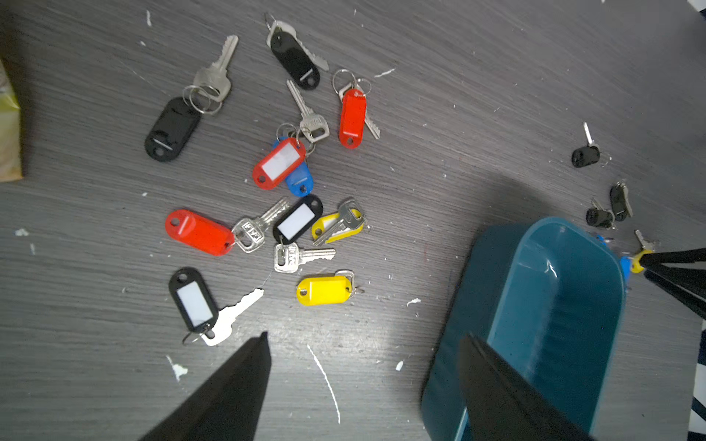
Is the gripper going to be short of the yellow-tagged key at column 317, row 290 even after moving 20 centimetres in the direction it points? No
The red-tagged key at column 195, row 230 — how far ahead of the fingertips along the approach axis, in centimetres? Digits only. 9.9
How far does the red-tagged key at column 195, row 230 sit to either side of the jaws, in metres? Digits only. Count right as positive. -0.123
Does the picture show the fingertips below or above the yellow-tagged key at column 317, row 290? Below
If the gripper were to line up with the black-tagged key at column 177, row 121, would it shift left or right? left
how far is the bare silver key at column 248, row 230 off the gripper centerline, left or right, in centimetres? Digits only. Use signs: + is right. -8.9
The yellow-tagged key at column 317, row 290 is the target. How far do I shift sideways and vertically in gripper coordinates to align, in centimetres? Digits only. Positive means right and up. [-3.5, -6.5]
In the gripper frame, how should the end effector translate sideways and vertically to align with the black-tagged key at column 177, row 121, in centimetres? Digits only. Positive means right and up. [-13.3, 6.3]
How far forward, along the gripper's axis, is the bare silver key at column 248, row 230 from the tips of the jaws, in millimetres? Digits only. 111
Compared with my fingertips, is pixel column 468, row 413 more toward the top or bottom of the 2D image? Bottom
